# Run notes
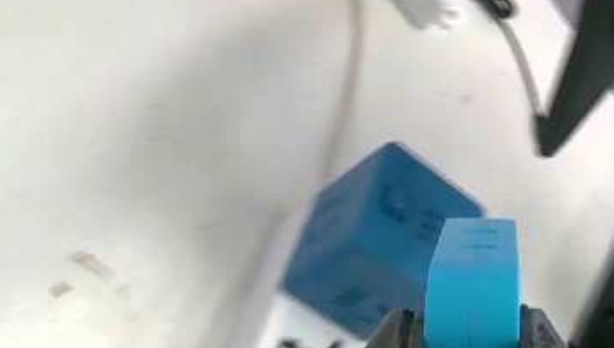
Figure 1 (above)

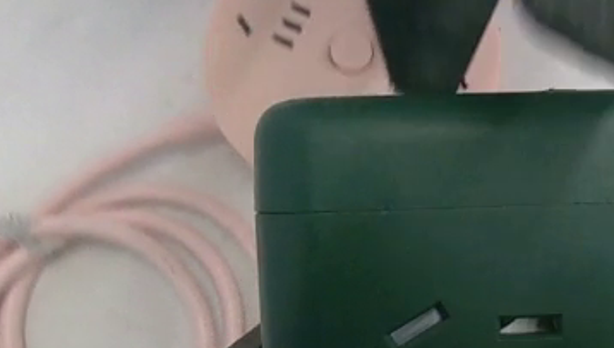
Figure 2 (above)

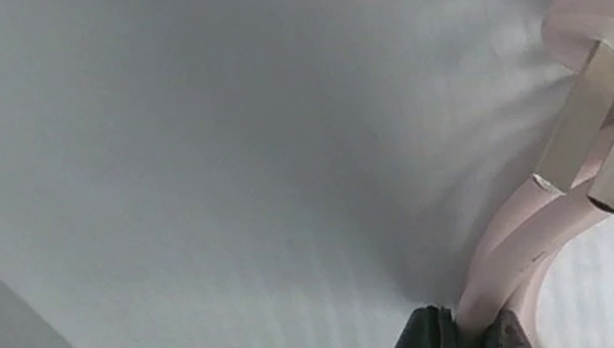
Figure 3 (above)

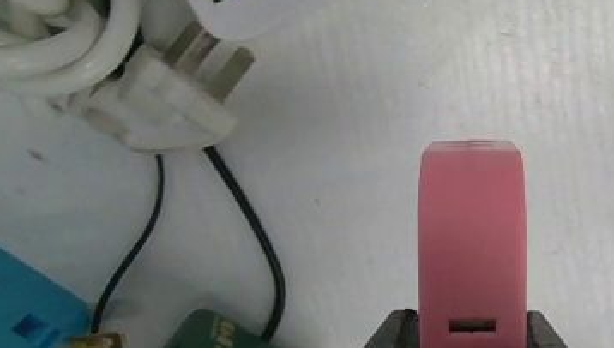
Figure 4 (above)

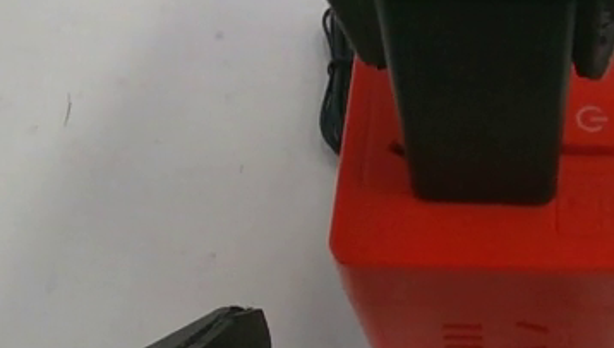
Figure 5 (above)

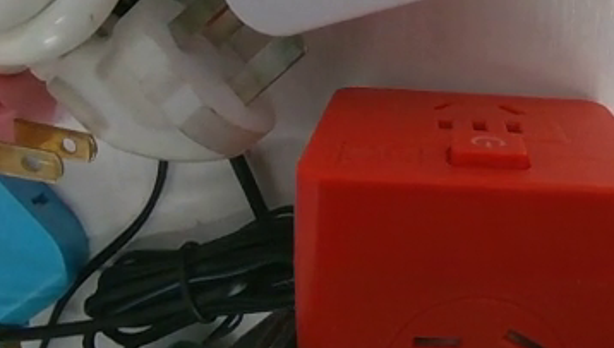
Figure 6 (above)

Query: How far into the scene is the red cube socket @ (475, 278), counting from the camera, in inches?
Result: I'd say 4.3 inches.
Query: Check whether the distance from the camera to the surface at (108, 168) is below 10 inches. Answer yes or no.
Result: Yes.
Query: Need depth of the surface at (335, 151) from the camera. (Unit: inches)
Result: About 4.6 inches from the camera.
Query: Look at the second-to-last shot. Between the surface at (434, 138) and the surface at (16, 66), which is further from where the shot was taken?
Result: Farther: the surface at (16, 66)
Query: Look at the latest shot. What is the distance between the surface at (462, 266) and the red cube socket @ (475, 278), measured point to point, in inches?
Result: Somewhere around 0.1 inches.
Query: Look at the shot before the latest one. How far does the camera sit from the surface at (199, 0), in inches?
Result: About 11.3 inches.
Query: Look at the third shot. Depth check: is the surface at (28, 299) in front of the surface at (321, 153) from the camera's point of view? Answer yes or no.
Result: No.
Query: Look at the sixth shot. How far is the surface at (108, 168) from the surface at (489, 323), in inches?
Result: Looks like 4.5 inches.
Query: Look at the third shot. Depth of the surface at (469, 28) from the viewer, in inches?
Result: Depth: 4.7 inches.
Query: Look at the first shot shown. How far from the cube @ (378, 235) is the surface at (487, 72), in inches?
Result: Around 12.2 inches, point to point.
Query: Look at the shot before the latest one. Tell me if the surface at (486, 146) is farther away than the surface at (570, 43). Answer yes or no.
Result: Yes.
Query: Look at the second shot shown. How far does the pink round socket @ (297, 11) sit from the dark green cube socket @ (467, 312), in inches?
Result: It's about 8.5 inches.
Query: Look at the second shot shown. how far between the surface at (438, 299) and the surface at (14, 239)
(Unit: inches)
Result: Looks like 9.1 inches.
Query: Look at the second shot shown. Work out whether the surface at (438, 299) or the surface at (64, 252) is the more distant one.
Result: The surface at (64, 252) lies farther out.
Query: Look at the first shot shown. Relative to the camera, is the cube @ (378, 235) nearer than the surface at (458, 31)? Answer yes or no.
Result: Yes.
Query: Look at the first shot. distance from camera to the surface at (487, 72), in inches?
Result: The camera is 22.4 inches from the surface at (487, 72).
